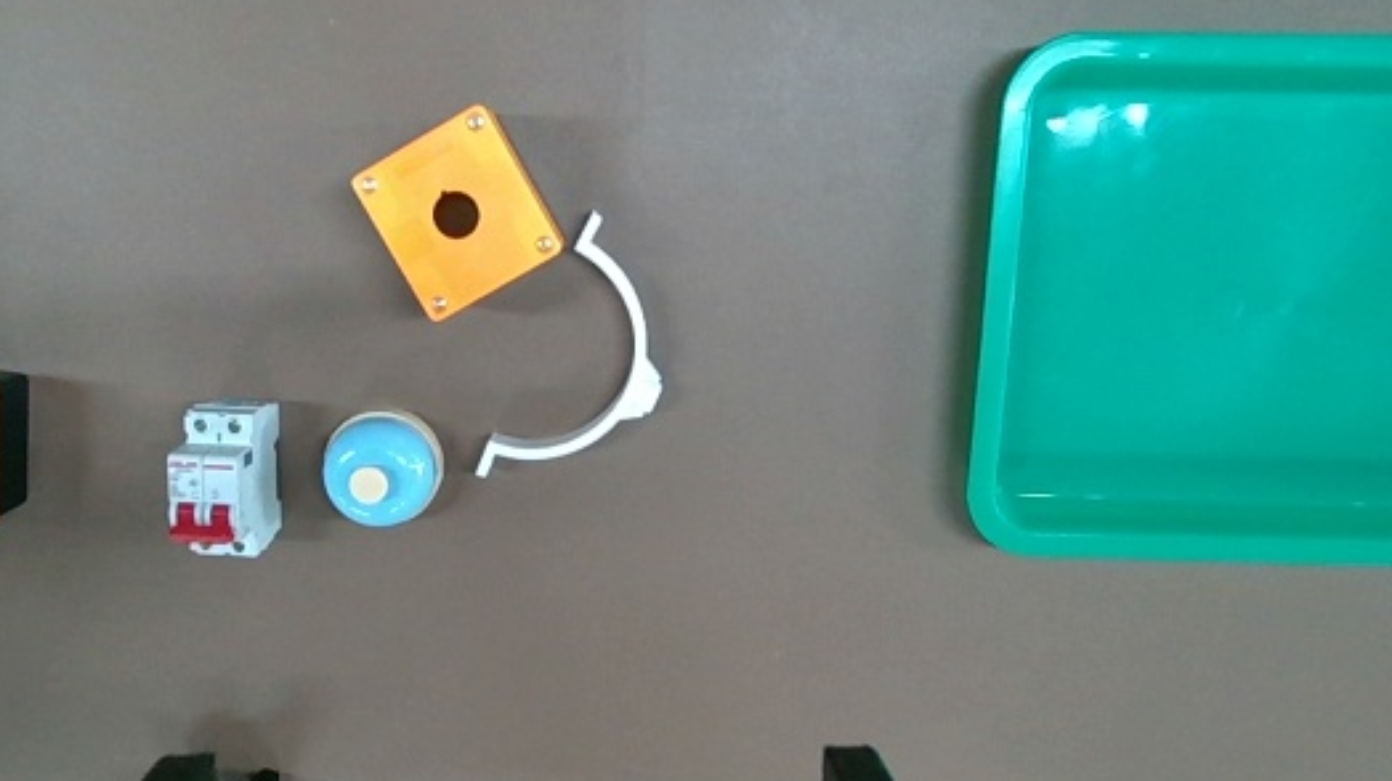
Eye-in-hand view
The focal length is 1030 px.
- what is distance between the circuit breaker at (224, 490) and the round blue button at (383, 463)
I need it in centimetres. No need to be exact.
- 8cm
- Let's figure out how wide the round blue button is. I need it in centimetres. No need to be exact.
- 6cm
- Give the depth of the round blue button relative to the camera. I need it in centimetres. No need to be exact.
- 53cm
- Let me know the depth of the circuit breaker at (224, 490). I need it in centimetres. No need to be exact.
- 51cm
